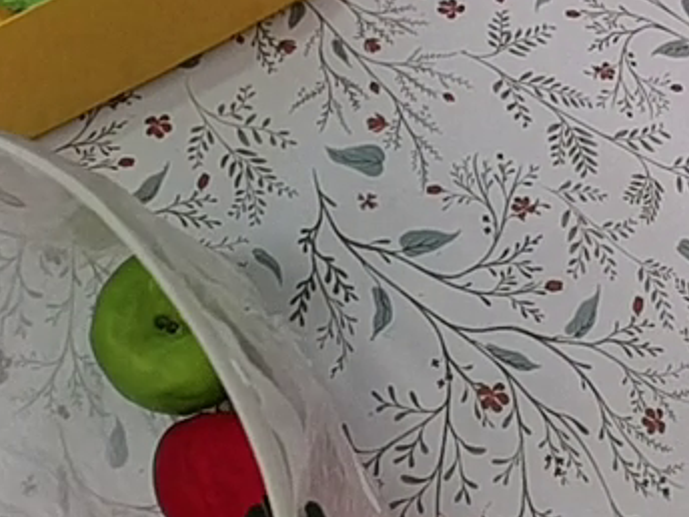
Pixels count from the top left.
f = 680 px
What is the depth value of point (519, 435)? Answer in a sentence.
The range from the camera to point (519, 435) is 33.2 centimeters.
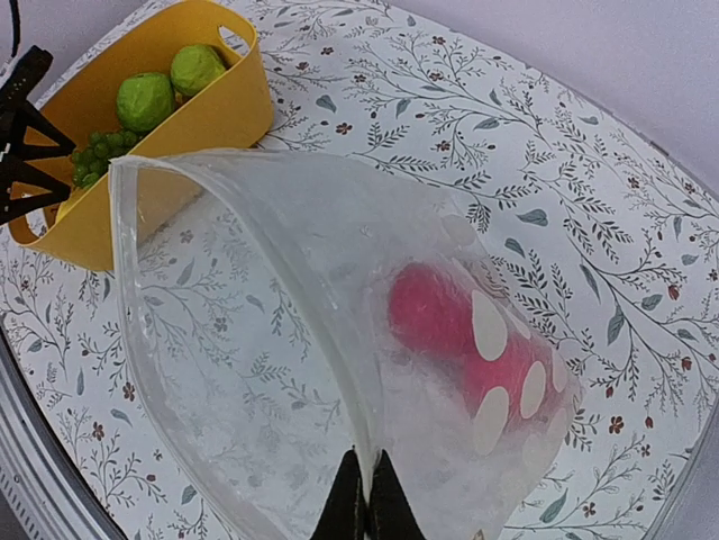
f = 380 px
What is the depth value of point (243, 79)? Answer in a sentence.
The range from the camera to point (243, 79) is 30.3 centimeters.
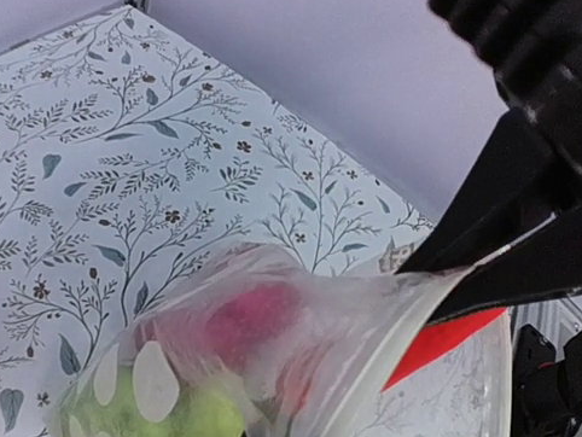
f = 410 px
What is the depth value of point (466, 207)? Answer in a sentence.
The range from the camera to point (466, 207) is 11.8 centimeters.
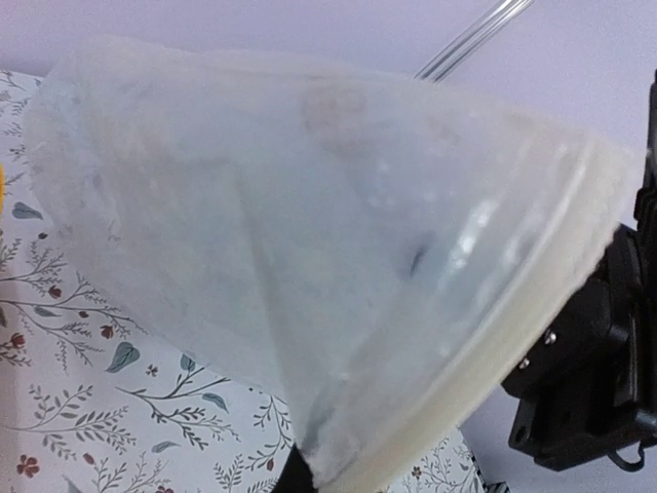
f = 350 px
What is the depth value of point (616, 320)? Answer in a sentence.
The range from the camera to point (616, 320) is 8.6 centimeters.
